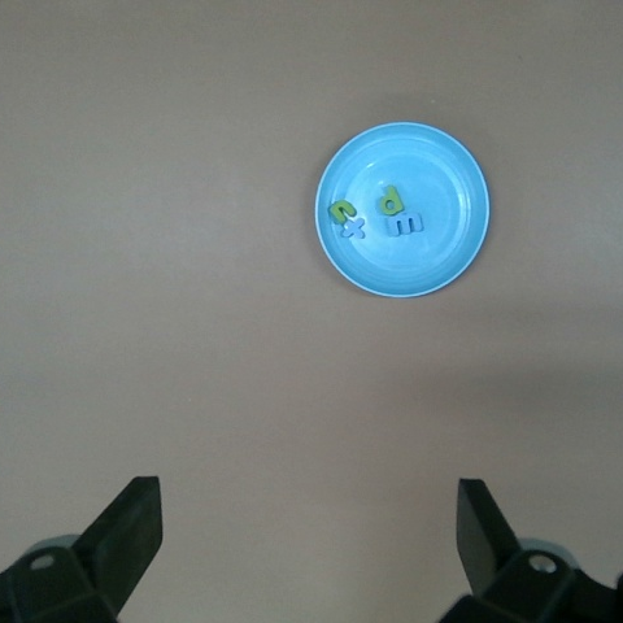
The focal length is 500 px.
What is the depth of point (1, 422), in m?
0.664
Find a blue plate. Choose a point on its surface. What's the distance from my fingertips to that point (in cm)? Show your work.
Where the fingertips would meet: pixel (308, 507), depth ≈ 16.4 cm
Blue plate: pixel (404, 195), depth ≈ 59.5 cm
Forward = object depth − fingertip depth = 59.5 − 16.4 = 43.1 cm
Right of the fingertips ≈ 8.6 cm
Down from the fingertips ≈ -20.6 cm
Distance = √(forward² + right² + down²) = √(43.1² + 8.6² + (-20.6)²) = 48.5 cm
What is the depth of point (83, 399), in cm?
65.4
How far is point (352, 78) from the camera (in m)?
0.589
